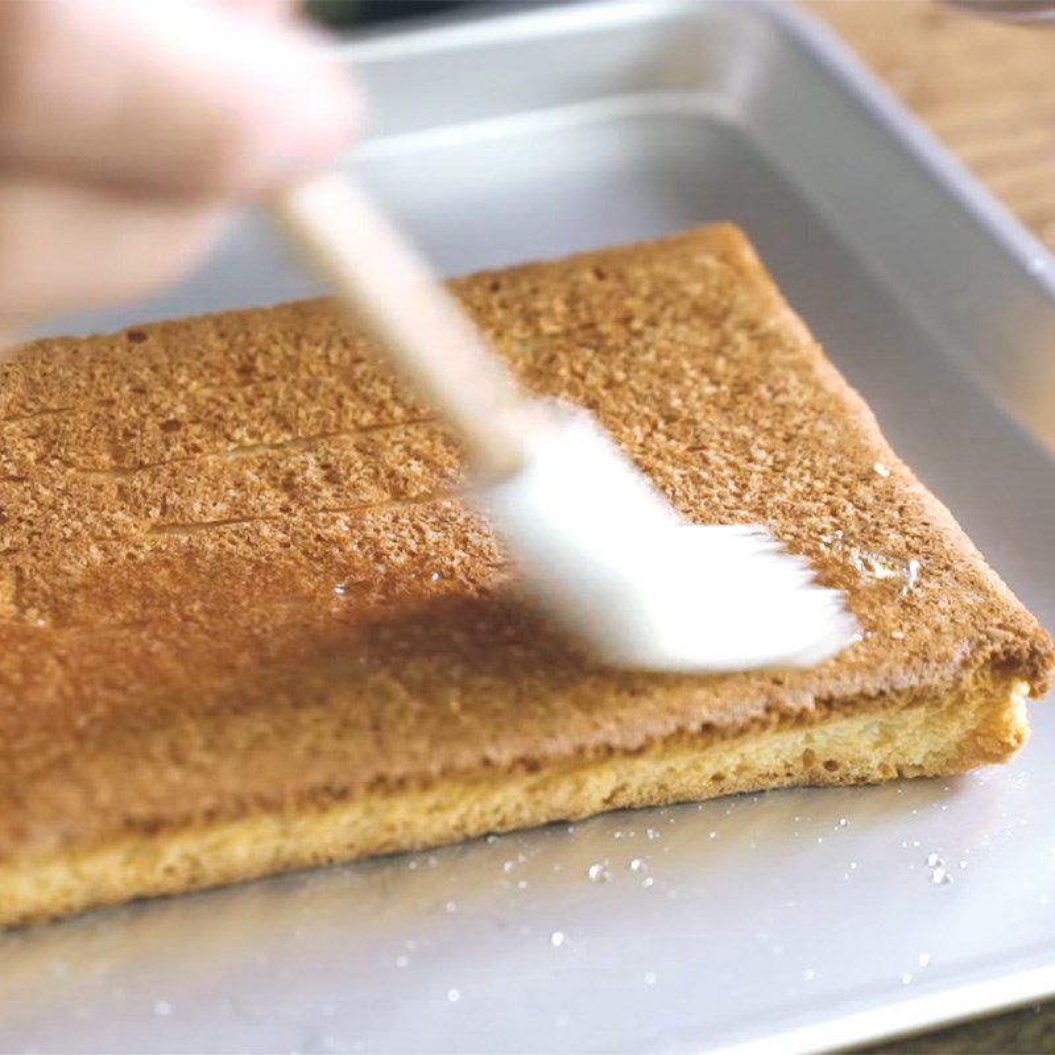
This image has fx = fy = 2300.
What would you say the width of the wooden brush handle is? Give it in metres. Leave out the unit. 0.014
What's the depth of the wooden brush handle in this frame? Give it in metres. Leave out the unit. 0.388
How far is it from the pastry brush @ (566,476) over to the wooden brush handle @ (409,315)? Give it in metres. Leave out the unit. 0.048
